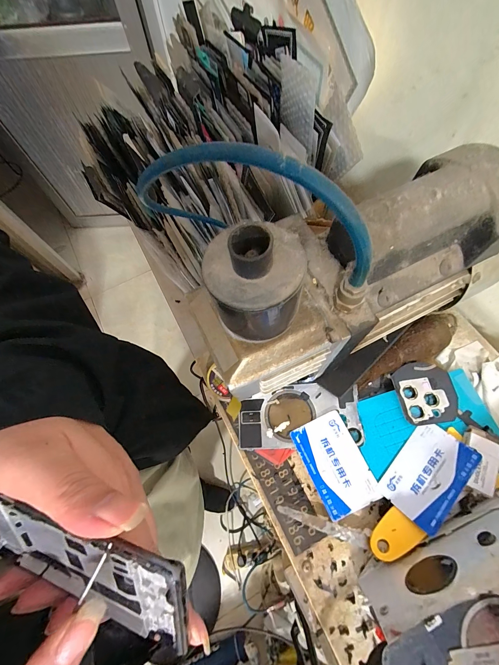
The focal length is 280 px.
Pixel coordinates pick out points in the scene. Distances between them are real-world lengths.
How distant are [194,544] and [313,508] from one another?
8.31 inches

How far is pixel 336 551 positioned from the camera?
0.842 ft

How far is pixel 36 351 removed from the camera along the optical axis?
178mm

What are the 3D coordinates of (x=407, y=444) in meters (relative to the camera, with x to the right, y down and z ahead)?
(0.154, 0.109, 0.270)

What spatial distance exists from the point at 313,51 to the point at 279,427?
22.46 inches

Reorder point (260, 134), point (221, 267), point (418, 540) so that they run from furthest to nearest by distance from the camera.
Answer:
point (260, 134) → point (418, 540) → point (221, 267)

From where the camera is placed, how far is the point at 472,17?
263mm

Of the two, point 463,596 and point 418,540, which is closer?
point 463,596

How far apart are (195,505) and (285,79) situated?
0.668 meters

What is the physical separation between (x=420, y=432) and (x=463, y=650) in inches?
5.71

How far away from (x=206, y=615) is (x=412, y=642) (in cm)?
126.7

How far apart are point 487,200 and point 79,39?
4.662ft

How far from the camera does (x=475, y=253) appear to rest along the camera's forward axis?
203 millimetres

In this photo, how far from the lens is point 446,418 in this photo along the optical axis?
0.897 feet

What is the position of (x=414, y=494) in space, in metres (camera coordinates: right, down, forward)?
(0.148, 0.146, 0.250)

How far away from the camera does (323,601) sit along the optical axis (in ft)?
0.800

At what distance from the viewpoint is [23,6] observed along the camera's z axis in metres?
0.943

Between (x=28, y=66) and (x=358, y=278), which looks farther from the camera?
(x=28, y=66)

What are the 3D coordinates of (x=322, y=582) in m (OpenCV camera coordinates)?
(0.066, 0.223, 0.249)

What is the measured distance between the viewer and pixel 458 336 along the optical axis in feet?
1.070

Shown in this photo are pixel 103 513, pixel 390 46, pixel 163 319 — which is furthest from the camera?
pixel 163 319

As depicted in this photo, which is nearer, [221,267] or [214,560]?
[221,267]

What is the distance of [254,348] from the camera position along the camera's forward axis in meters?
0.186
